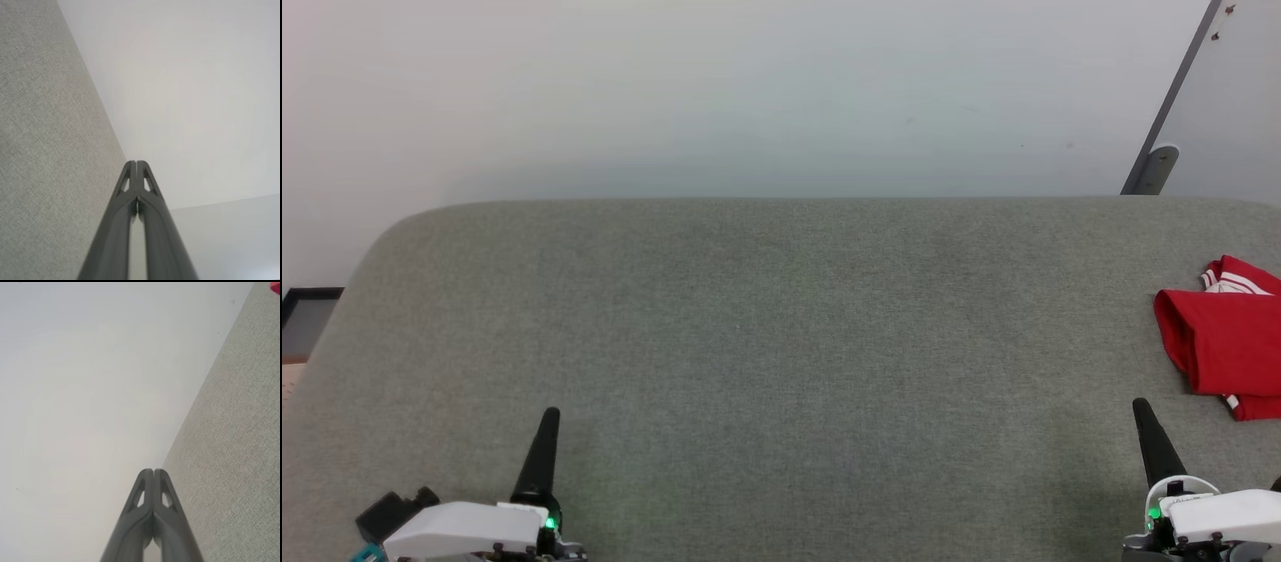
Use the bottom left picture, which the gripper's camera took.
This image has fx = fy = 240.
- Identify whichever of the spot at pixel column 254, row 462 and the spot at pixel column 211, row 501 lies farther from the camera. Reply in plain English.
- Checking the spot at pixel column 254, row 462 against the spot at pixel column 211, row 501, the farther from the camera turns out to be the spot at pixel column 211, row 501.
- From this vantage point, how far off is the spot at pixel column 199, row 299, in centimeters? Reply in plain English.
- Relative to the camera, the spot at pixel column 199, row 299 sits at a depth of 49.7 centimetres.
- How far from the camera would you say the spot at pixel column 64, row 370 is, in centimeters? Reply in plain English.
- The range from the camera to the spot at pixel column 64, row 370 is 49.6 centimetres.
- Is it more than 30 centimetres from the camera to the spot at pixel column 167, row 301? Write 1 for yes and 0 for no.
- 1
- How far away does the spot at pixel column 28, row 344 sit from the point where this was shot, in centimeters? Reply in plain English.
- In this image, the depth of the spot at pixel column 28, row 344 is roughly 47.6 centimetres.
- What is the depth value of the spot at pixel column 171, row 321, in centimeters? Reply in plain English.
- The spot at pixel column 171, row 321 is at a depth of 50.7 centimetres.
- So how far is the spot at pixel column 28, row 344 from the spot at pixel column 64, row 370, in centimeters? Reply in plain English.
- The Euclidean distance from the spot at pixel column 28, row 344 to the spot at pixel column 64, row 370 measures 8.0 centimetres.
